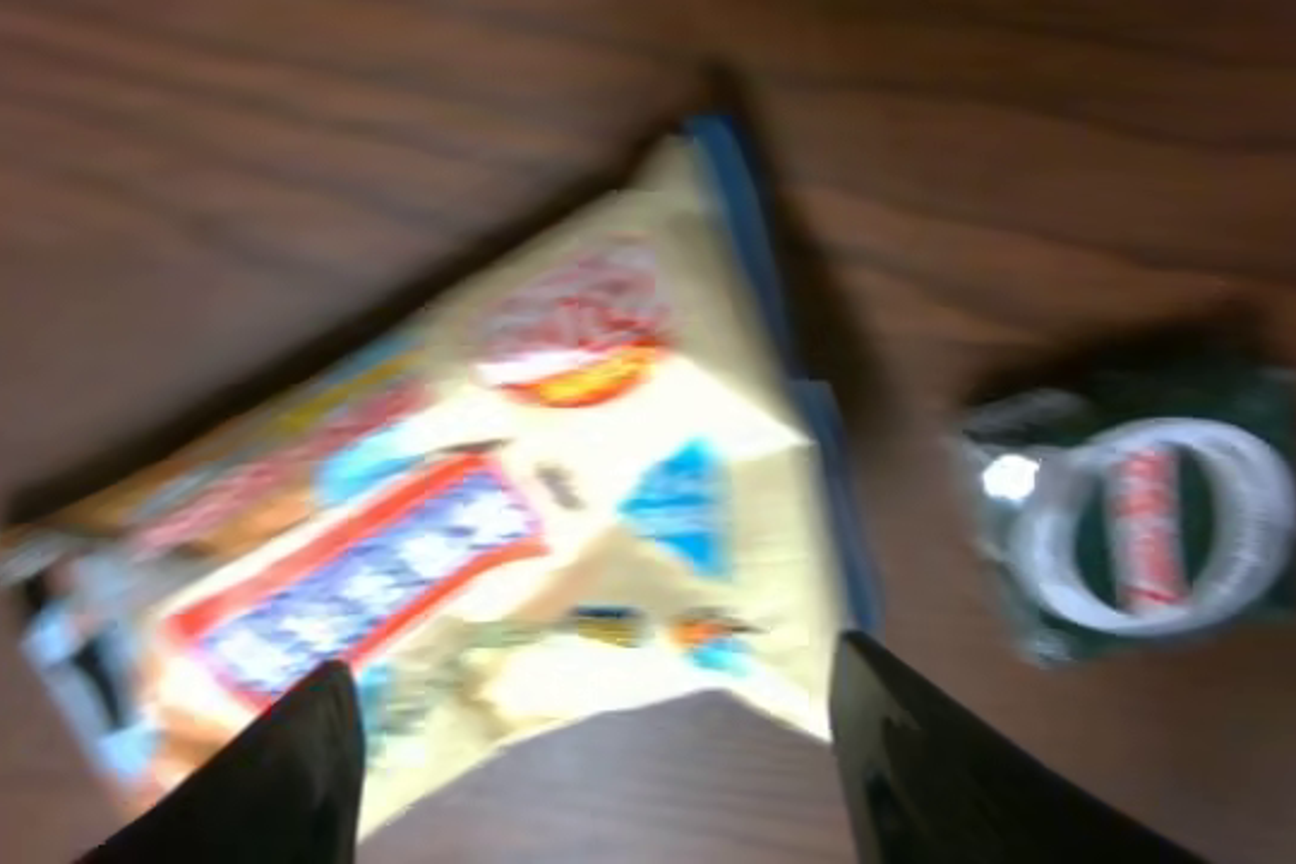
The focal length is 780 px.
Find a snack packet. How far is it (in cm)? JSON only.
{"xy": [1131, 445], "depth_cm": 16.9}
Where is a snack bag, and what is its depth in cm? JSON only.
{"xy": [522, 517], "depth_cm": 17.0}
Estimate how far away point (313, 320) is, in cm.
19.4
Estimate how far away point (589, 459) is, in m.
0.165
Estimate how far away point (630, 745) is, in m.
0.237
